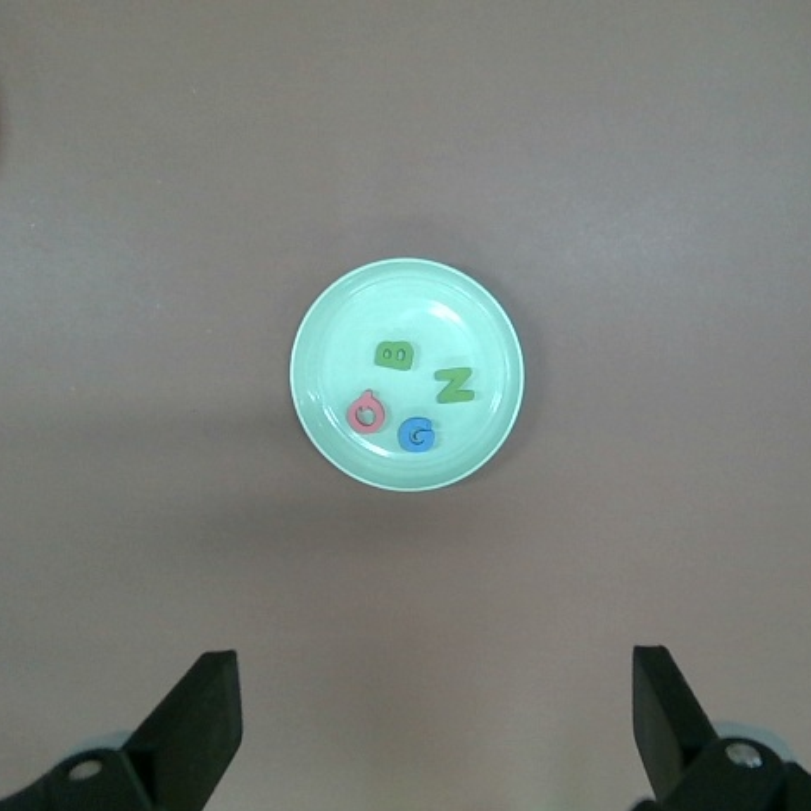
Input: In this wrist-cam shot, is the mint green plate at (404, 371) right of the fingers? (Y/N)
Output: N.
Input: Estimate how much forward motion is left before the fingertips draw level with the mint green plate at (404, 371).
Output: 43.4 cm.
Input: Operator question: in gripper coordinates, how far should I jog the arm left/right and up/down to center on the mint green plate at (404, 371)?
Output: Left 5.1 cm, up 5.0 cm.
